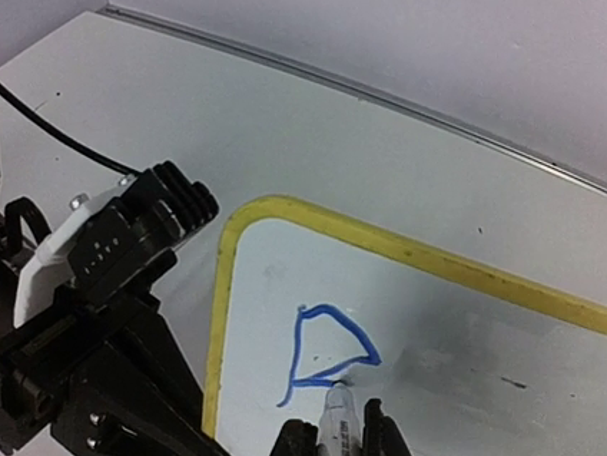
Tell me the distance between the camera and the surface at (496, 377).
approximately 12.3cm
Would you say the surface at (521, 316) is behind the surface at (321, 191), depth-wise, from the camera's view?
no
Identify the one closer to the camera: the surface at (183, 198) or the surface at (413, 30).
the surface at (183, 198)
